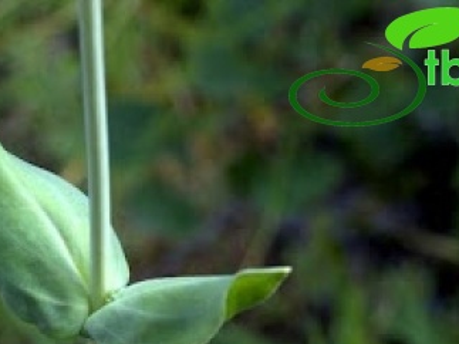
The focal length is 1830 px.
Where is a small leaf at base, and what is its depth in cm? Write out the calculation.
Location: (175, 314)
Opposite edges: (95, 341), (289, 273)
Size in pixels = sqrt((289 - 95)^2 + (341 - 273)^2) = 206 px
Physical size ≈ 3.4 cm
Depth = focal length * physical size / size in pixels = 1830 * 3.4 / 206 = 30.2 cm
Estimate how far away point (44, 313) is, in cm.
31.6
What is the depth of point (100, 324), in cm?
30.9
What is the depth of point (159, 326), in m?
0.305
